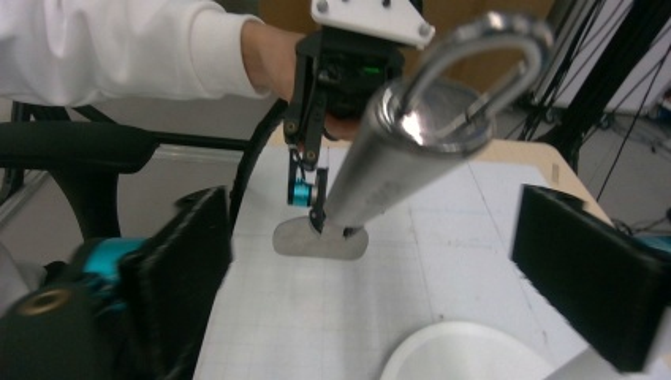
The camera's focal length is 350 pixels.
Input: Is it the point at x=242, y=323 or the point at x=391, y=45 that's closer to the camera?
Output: the point at x=391, y=45
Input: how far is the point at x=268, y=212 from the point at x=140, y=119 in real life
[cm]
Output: around 151.7 cm
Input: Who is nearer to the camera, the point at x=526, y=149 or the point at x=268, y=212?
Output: the point at x=268, y=212
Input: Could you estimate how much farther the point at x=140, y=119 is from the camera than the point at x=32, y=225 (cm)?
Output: around 44.4 cm
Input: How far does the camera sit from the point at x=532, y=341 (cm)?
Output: around 38.2 cm
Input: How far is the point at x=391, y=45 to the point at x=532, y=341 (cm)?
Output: around 36.4 cm
